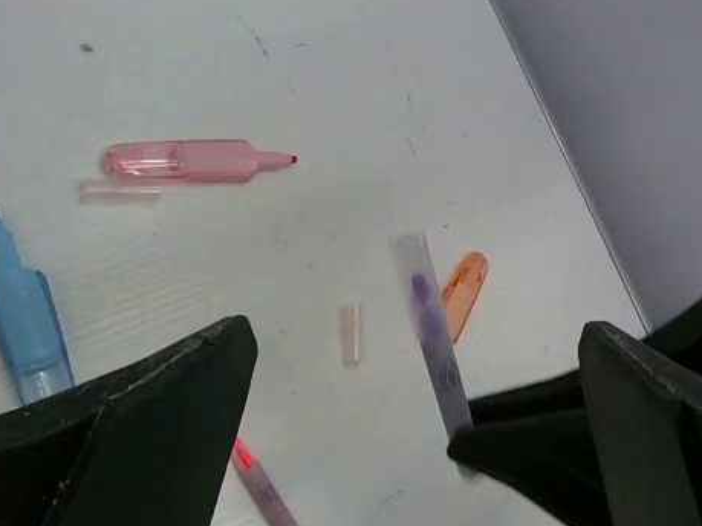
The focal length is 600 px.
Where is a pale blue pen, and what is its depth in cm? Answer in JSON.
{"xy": [16, 297], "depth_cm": 27.8}
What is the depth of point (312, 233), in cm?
40.2
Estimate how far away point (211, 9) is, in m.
0.40
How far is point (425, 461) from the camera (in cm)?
41.1
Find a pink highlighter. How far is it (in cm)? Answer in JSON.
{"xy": [199, 161], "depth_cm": 35.6}
